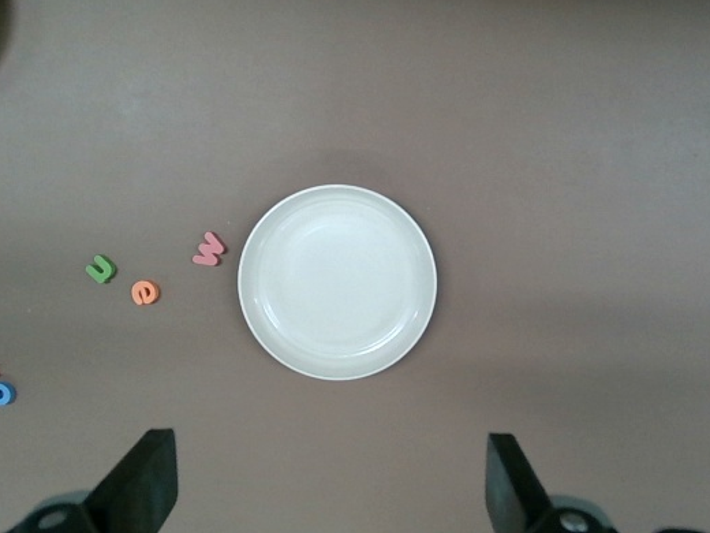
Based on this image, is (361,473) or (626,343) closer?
(626,343)

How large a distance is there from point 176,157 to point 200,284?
135 millimetres

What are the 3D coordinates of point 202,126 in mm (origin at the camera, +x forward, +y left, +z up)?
(543, 156, 144)

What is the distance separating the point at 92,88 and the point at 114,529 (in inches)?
21.07

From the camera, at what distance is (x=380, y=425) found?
0.581 m

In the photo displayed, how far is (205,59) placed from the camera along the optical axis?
53.2 cm

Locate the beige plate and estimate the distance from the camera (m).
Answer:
[337,280], 0.550 m

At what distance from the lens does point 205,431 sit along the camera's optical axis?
1.948 feet

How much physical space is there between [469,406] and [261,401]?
0.226 m

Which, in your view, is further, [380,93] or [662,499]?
[662,499]

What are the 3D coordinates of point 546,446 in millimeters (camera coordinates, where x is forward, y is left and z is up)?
(574, -210, -196)

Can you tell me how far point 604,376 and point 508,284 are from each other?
5.71 inches

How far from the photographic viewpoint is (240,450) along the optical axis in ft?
1.952

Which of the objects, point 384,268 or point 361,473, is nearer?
point 384,268

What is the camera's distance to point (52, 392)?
0.597 m

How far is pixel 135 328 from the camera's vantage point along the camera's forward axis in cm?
58.0

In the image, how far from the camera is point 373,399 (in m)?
0.577

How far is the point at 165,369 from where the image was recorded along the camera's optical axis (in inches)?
23.04
